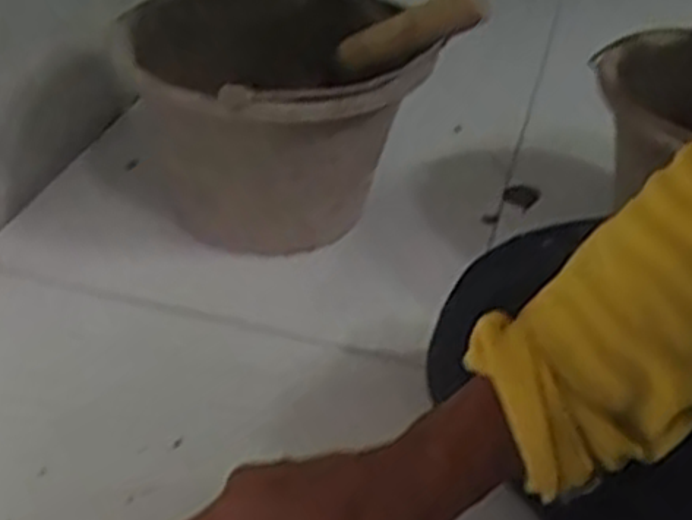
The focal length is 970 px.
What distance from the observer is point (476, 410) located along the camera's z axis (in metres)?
0.446

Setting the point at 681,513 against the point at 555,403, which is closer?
the point at 555,403

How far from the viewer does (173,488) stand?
60.9 centimetres

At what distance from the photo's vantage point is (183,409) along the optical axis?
650 mm

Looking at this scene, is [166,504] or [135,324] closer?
[166,504]

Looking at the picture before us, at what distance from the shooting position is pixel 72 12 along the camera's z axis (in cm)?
83.9

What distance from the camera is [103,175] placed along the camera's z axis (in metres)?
0.874

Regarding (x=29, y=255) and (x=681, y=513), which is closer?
(x=681, y=513)

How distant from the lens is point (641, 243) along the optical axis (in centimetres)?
43.3

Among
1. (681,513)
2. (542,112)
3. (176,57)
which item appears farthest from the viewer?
(542,112)

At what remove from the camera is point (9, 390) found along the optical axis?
712 millimetres

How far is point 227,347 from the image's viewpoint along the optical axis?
0.699 metres

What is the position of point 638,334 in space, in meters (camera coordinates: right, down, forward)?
(0.127, 0.032, 0.428)

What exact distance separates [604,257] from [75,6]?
0.577m

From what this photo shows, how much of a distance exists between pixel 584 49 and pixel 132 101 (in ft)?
4.552

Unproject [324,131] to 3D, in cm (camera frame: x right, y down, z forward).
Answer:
(-1.6, -9.2, 69.1)

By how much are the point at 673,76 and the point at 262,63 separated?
34.4cm

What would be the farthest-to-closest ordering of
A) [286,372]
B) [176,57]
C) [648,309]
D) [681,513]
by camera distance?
[176,57] → [286,372] → [681,513] → [648,309]

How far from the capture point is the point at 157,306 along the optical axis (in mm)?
755

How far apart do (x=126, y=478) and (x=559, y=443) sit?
290mm

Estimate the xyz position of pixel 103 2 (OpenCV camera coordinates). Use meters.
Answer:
(-0.227, -0.240, 0.899)

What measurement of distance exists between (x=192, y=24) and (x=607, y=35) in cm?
153.5

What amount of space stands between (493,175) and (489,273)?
1.046 ft
